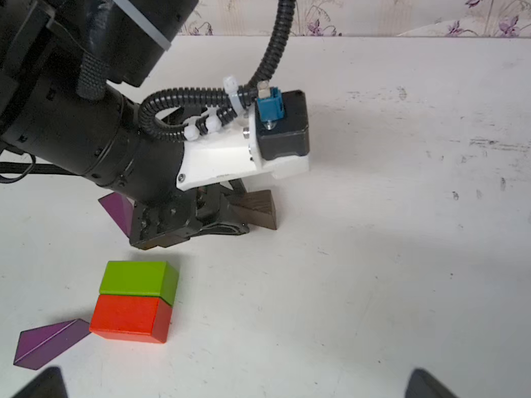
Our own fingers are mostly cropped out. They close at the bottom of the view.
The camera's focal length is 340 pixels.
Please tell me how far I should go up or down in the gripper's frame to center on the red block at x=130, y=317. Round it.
down: 5 inches

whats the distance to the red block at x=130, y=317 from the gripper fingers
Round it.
roughly 8 inches

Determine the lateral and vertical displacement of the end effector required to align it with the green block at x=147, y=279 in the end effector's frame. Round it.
left: 3 inches, down: 4 inches

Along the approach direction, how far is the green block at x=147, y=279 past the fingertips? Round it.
roughly 7 inches

